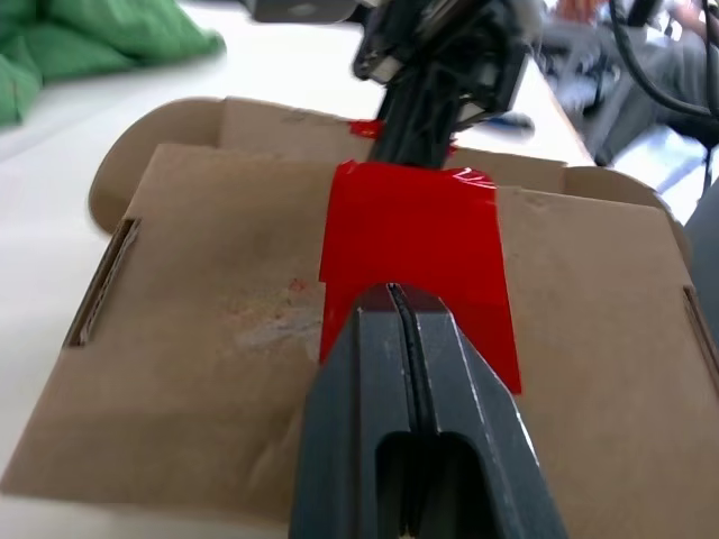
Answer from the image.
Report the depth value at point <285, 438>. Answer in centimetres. Looks like 9.0 centimetres.
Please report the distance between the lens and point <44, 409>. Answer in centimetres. Looks like 8.9 centimetres.
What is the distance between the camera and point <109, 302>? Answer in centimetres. Point <109, 302> sits about 10.5 centimetres away.
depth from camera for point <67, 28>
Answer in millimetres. 365 millimetres or so.
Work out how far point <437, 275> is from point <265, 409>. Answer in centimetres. About 5.1 centimetres, straight-line.
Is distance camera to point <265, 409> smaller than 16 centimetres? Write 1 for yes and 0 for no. 1
